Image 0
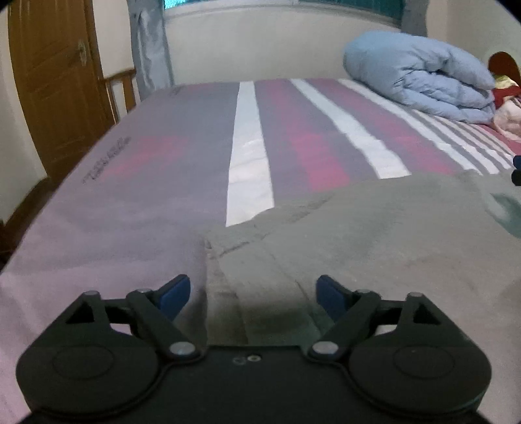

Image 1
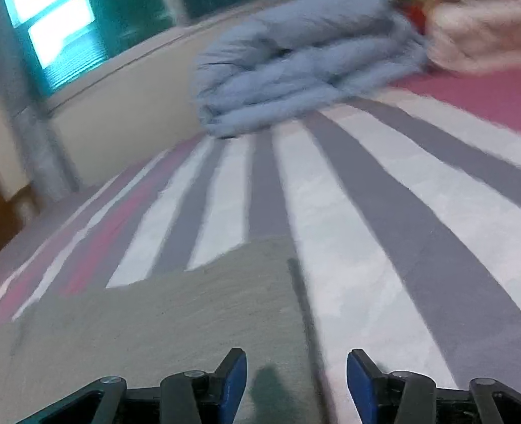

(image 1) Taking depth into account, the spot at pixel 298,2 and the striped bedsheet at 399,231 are 711 millimeters apart.
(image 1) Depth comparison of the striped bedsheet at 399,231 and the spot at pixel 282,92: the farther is the spot at pixel 282,92.
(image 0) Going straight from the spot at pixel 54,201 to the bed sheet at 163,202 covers 215 millimeters.
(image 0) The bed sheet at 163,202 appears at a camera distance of 271 millimeters.
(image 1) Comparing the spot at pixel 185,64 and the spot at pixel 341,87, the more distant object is the spot at pixel 185,64.
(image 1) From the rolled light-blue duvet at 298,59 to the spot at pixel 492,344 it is 772 millimeters.
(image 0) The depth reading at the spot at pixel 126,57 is 1005 millimeters.
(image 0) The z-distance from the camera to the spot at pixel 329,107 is 518 millimeters.
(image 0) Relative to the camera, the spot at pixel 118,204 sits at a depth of 272 millimeters.
